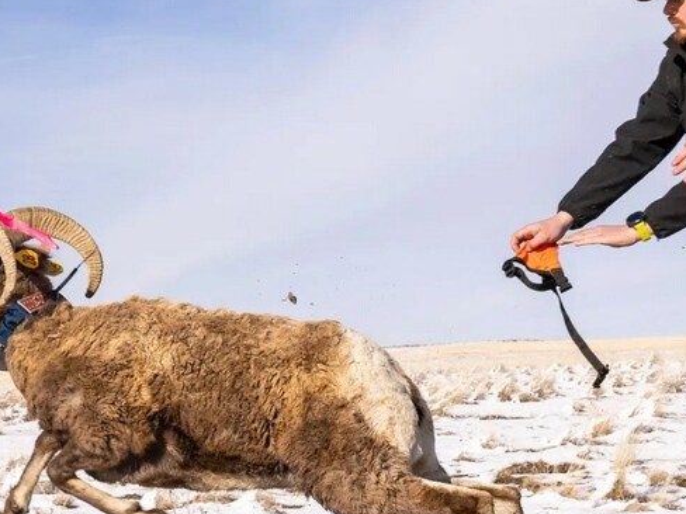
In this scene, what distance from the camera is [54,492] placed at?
1147cm

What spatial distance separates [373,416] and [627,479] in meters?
5.39

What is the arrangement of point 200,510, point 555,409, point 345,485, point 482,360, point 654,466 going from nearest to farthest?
point 345,485
point 200,510
point 654,466
point 555,409
point 482,360

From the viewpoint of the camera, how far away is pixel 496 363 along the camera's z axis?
44.4 m

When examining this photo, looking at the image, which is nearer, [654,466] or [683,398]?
[654,466]

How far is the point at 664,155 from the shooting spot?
7325mm

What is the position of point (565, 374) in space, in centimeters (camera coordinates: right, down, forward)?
(547, 289, 3116)

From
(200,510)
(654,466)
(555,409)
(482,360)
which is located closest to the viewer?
(200,510)

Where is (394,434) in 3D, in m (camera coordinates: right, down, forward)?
(0.28, 0.96, 6.80)

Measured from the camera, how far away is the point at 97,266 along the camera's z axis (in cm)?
866

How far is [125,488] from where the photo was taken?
11760 millimetres

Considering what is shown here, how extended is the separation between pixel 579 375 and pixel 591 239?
24.8m

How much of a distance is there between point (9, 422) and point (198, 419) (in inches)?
521

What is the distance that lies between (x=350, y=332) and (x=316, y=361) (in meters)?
0.29

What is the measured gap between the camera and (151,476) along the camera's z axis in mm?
7453

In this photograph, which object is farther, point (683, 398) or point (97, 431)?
point (683, 398)

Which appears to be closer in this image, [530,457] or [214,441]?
[214,441]

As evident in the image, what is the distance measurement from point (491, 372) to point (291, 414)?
26.7 m

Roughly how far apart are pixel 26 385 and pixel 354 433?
8.06 ft

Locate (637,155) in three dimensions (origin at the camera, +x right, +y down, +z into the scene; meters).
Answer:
(1.68, -0.58, 7.24)

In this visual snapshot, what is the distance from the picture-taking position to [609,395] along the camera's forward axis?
22015 millimetres

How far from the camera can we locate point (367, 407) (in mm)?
6848

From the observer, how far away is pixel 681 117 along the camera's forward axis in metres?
7.17
